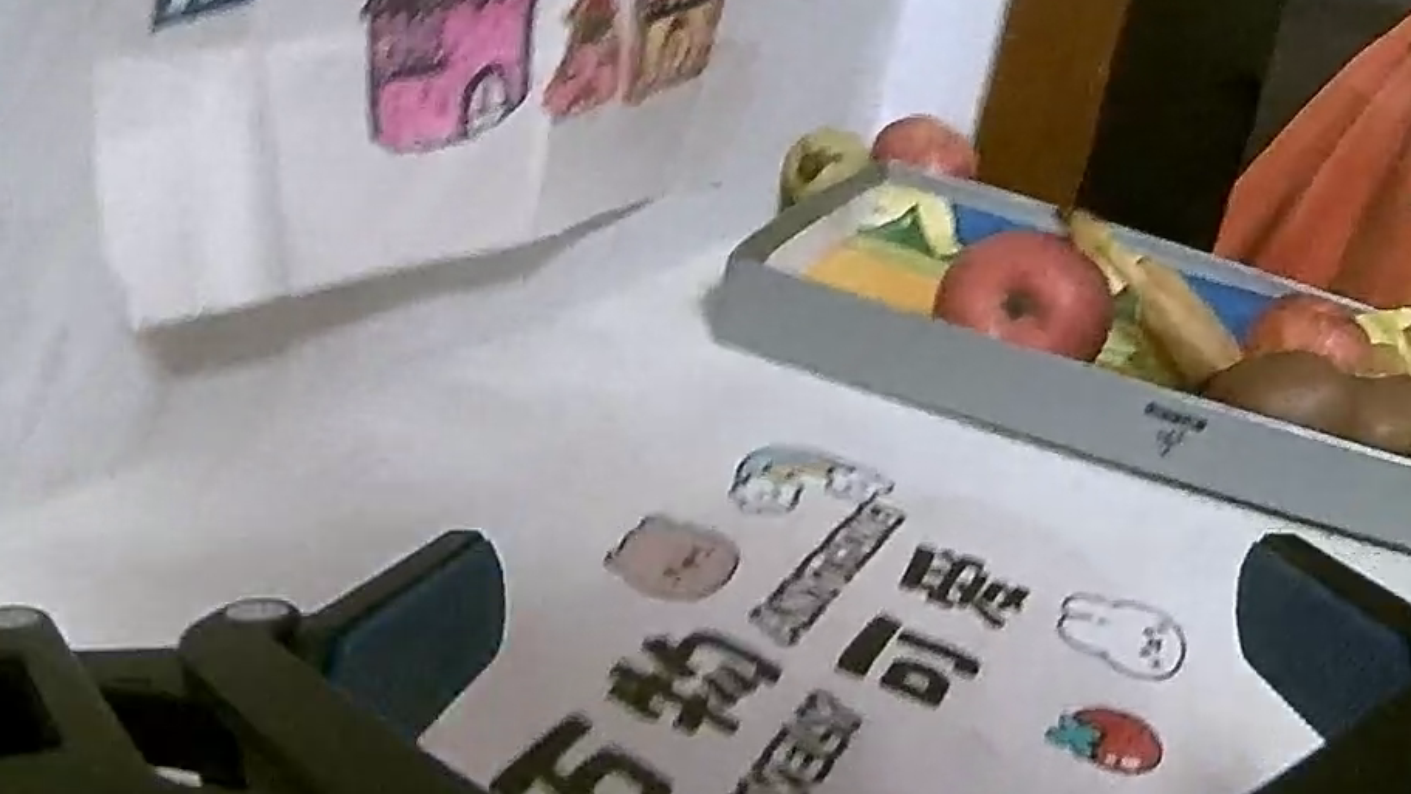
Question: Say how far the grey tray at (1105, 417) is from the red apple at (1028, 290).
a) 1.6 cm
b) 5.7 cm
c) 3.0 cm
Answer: b

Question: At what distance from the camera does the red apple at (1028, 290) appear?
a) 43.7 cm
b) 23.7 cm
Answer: a

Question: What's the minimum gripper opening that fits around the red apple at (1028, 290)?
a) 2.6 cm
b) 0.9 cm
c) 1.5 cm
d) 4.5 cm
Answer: d

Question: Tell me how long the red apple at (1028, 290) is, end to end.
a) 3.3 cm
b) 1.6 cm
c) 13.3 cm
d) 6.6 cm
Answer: d

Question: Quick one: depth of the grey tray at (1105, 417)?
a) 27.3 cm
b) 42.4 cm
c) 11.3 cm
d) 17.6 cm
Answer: b

